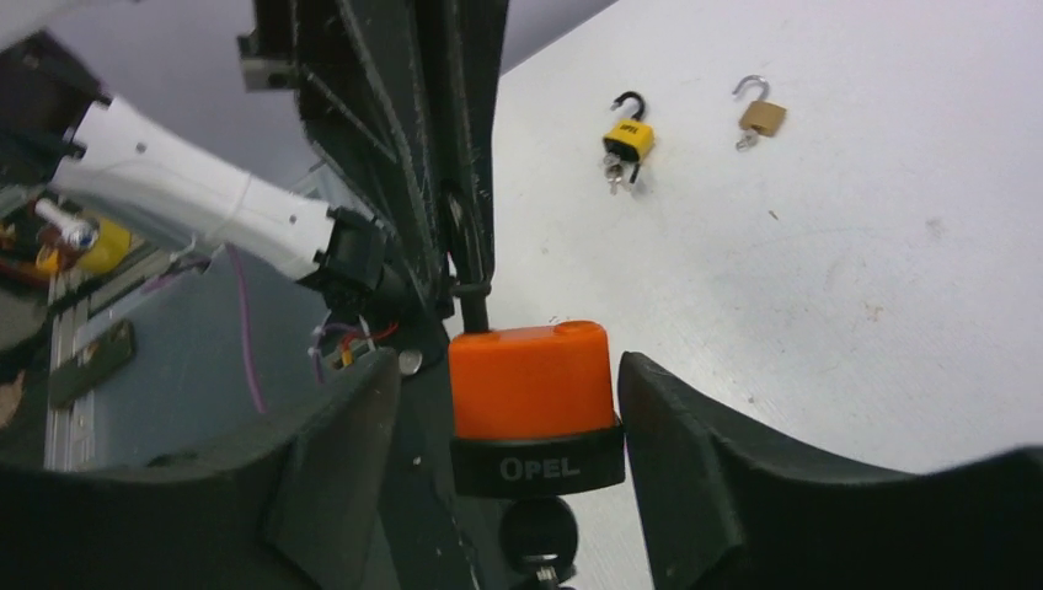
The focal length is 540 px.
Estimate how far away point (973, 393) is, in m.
0.403
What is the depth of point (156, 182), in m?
0.405
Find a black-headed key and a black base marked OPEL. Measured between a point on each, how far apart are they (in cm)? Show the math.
Black-headed key: at (538, 530), depth ~ 13.8 cm
Black base marked OPEL: at (539, 467), depth ~ 13.1 cm
Offset across the image ~ 1.9 cm
Depth offset = 13.8 - 13.1 = 0.7 cm
Straight-line distance = sqrt(offset across the image**2 + depth offset**2) = sqrt(1.9**2 + 0.7**2) = 2.0 cm
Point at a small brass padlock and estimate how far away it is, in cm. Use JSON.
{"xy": [763, 117], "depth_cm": 55.5}
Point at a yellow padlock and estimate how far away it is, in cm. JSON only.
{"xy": [627, 135], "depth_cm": 58.1}
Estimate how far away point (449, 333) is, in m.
0.586
